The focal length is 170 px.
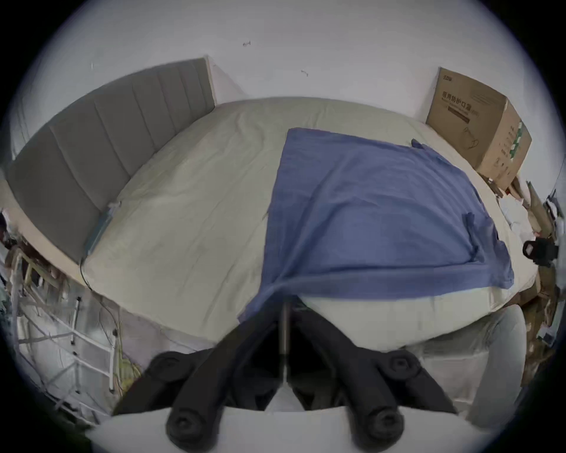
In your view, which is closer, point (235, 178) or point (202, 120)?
point (235, 178)

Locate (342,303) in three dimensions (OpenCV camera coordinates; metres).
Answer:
(0.070, 0.090, 0.178)

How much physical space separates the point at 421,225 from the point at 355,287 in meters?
0.18

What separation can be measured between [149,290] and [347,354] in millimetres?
258

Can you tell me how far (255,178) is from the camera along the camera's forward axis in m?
0.32

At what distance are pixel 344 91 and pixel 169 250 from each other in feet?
3.86

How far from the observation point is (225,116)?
24.64 inches

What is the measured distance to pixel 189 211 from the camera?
0.28 m

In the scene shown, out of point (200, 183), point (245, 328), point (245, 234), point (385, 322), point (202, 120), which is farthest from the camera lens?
point (202, 120)

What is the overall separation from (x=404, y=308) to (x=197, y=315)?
0.26 meters

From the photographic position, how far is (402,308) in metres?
0.16

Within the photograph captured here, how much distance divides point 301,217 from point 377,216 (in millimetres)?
129

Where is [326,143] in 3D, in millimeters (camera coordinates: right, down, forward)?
(114, -223, 401)

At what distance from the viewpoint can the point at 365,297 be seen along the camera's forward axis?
0.18 m

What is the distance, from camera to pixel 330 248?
0.708 ft

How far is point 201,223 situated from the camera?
0.26 meters

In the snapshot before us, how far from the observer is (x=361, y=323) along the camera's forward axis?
0.16 m

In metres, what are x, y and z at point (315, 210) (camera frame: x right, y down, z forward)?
(0.050, -0.026, 0.254)

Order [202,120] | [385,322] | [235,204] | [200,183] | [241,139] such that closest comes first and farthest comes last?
[385,322], [235,204], [200,183], [241,139], [202,120]

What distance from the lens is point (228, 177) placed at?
1.072 ft

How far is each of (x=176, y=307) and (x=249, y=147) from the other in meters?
0.39

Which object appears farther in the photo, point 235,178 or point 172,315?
point 235,178
